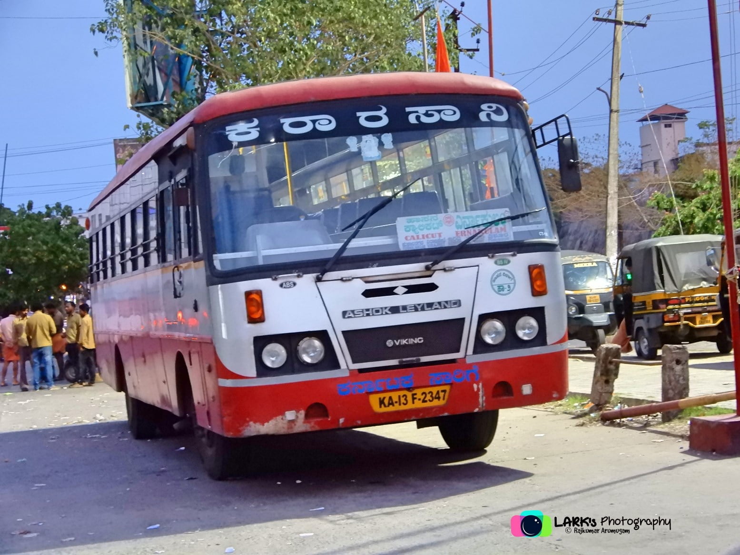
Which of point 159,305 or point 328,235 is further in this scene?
point 159,305

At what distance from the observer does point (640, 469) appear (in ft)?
25.6

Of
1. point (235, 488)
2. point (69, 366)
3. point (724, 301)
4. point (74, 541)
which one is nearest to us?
point (74, 541)

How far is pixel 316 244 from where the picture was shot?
748 cm

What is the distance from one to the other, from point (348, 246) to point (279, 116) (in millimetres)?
1078

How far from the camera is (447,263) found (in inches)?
299

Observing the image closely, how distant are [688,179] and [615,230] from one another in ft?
44.4

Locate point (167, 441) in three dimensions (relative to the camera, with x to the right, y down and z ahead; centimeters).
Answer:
(-236, 192, 1268)

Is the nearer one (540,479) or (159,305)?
(540,479)

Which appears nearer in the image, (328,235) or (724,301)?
(328,235)

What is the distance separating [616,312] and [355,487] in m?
15.8

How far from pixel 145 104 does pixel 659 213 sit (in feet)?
73.8

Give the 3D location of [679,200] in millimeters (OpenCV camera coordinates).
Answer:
(9814, -2450, 34406)

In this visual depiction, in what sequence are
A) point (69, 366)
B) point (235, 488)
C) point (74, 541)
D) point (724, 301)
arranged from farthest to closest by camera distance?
point (69, 366) → point (724, 301) → point (235, 488) → point (74, 541)

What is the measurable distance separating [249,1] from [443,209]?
1591 centimetres

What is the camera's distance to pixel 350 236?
7.51m

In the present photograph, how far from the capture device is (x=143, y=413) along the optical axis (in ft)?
42.4

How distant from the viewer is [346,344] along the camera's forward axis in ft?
24.4

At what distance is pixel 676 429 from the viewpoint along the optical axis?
9.50 meters

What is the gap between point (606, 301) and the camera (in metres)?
23.4

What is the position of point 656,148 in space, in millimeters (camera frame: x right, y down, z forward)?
(13290, -5982, 50469)

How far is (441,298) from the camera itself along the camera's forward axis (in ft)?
24.8

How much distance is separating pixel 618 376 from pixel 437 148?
6.93m
